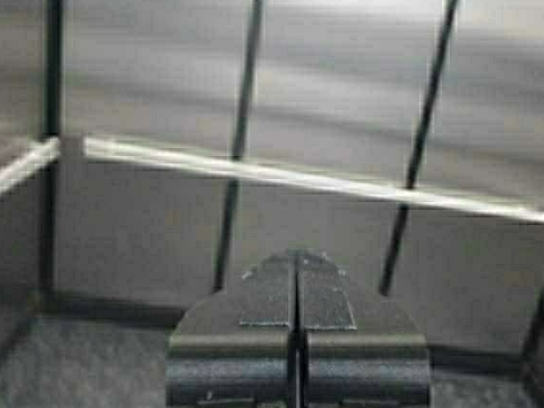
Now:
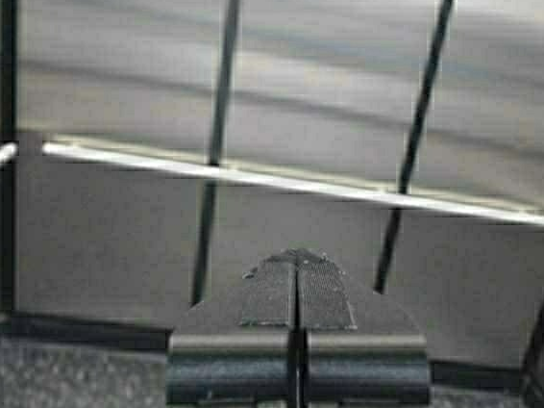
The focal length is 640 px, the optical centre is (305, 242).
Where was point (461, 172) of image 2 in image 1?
[463, 172]
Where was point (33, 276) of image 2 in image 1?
[70, 264]
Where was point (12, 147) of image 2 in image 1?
[57, 149]
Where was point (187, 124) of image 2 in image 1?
[214, 126]
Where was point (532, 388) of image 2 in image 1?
[532, 375]
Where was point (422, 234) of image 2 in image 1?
[427, 228]
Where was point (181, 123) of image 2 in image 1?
[208, 125]
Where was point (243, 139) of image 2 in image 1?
[264, 139]
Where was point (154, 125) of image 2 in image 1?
[183, 126]
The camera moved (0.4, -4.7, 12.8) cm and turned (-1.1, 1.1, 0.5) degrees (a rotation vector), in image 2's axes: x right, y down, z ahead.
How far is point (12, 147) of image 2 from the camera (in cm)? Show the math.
In image 1: (57, 149)
Lens distortion: small
With the camera's turn undone = (57, 149) rotated by (1.1, -1.1, -0.5) degrees = (41, 138)
Parallax in x = 41 - 12 = 29 px
Pixels from centre = 41 - 305 = -264 px
Depth = (focal length × move right - pixels from centre × move ahead) / parallax = (640 × 0.4 - (-264) × 12.8) / 29 = (256 - (-3379.2)) / 29 = 3635.2 / 29 = 125.4 cm
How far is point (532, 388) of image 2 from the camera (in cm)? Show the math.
In image 1: (532, 375)
Lens distortion: small
With the camera's turn undone = (532, 375) rotated by (1.1, -1.1, -0.5) degrees = (519, 359)
Parallax in y = 359 - 388 = -29 px
Pixels from centre = 359 - 242 = 117 px
Depth = (focal length × move down - pixels from centre × move ahead) / parallax = (640 × (-4.7) - 117 × 12.8) / (-29) = (-3008 - 1497.6) / (-29) = -4505.6 / (-29) = 155.4 cm
